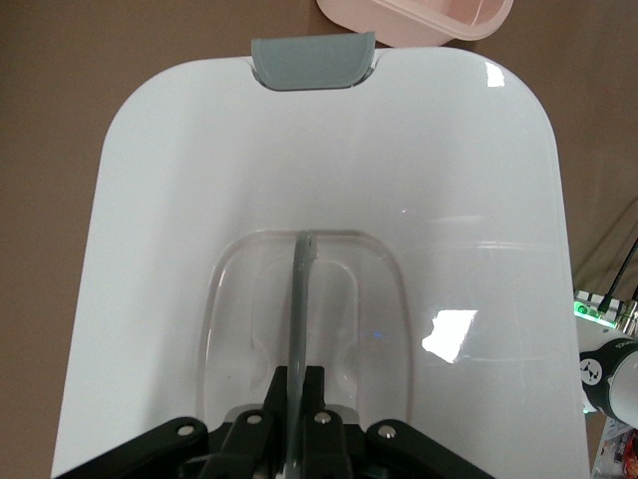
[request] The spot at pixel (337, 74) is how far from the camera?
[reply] 7.4in.
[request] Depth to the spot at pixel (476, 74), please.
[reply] 7.2in.
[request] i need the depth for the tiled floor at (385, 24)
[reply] Tiled floor not visible.
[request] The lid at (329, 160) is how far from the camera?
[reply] 7.7in.
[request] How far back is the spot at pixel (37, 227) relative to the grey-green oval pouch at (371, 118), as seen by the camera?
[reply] Not in the image.
